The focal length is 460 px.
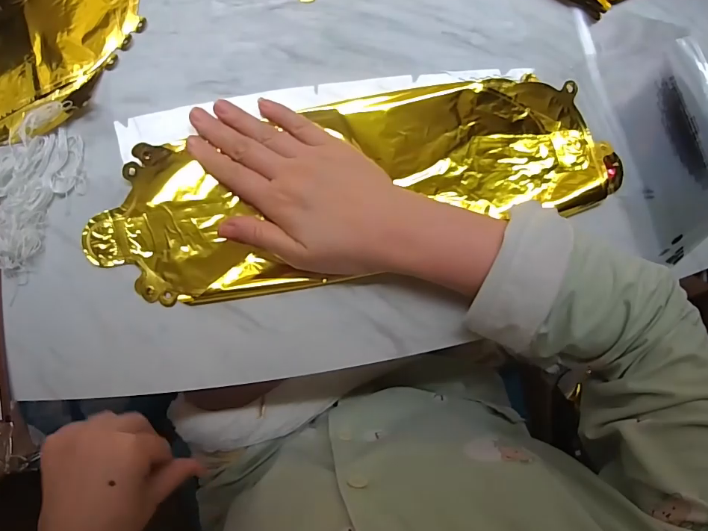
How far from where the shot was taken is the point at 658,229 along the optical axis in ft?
1.239

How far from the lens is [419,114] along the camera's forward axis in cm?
34.1

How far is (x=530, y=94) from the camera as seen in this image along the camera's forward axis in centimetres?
36.0

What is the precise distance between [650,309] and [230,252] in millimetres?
310

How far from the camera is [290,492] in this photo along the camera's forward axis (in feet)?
1.036

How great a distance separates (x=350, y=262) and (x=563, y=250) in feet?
0.475

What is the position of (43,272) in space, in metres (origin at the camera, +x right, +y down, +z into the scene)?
(-0.251, 0.010, 0.311)

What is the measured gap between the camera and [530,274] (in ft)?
0.934

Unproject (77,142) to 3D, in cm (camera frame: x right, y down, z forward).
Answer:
(-22.5, -9.8, 31.5)

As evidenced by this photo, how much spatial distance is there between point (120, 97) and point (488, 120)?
12.01 inches

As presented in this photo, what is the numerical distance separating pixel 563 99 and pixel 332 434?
1.170 feet

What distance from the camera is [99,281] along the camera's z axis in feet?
1.039

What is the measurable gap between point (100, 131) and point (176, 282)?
0.142 metres

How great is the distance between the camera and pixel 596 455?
1.104ft

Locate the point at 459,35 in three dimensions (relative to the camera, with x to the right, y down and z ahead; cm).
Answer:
(9.5, -19.8, 35.8)

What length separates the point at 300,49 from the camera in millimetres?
341

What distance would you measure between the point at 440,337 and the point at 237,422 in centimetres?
23.2

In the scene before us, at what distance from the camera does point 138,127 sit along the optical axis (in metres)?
0.323
